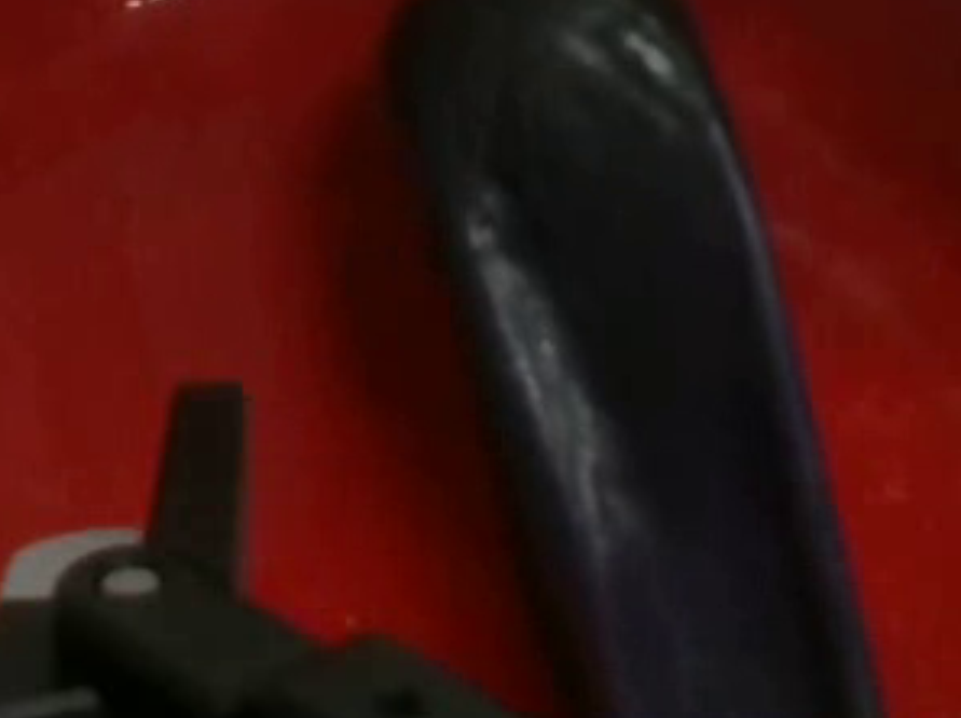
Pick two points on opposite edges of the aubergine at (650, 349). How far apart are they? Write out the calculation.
True size ≈ 3.5 cm
Opposite edges: (486, 396), (785, 312)
Size in the image = √((785 - 486)² + (396 - 312)²) = 311 px
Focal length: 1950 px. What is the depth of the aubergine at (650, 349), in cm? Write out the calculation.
Depth = focal length · true size / size in the image = 1950 · 3.5 / 311 = 21.9 cm
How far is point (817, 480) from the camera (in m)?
0.22
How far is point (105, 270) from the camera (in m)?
0.26
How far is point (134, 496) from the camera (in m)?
0.25
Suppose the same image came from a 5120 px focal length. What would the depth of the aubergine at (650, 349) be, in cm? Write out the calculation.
Depth = focal length · true size / size in the image = 5120 · 3.5 / 311 = 57.6 cm
